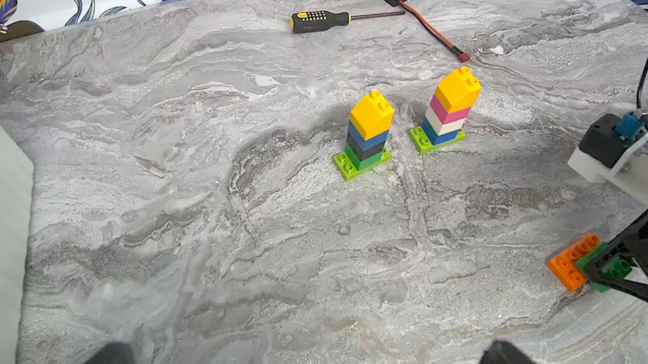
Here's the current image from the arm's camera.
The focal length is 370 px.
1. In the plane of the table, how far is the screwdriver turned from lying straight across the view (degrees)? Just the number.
5
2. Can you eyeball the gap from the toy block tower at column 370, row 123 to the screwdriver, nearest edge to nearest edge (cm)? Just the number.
21.8
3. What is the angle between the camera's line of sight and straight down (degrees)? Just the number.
31
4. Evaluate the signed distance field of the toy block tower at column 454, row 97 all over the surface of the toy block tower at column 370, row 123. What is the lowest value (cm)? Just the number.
4.0
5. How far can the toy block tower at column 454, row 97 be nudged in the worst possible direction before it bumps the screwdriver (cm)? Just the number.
20.3
